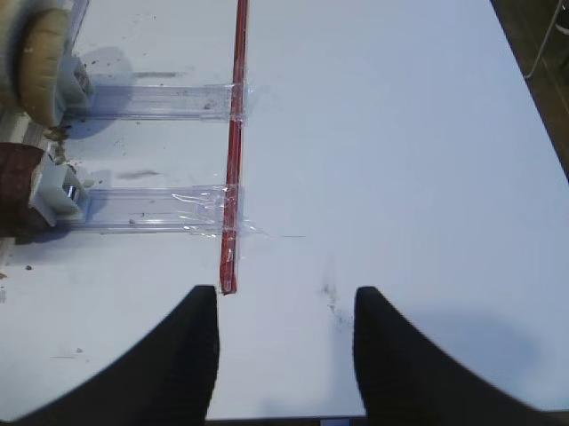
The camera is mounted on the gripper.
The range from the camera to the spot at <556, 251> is 31.6 centimetres.
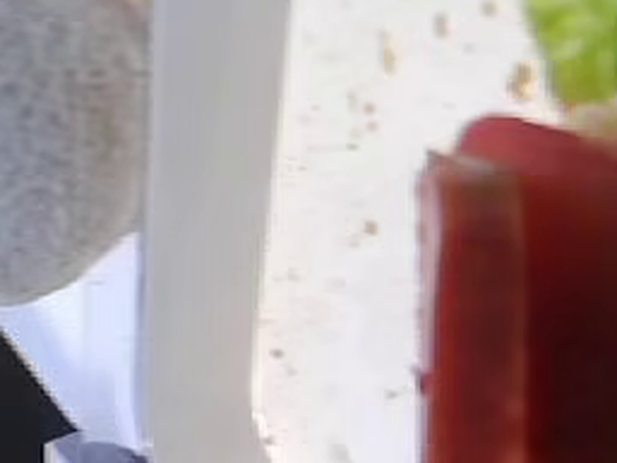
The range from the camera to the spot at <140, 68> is 26.0 centimetres.
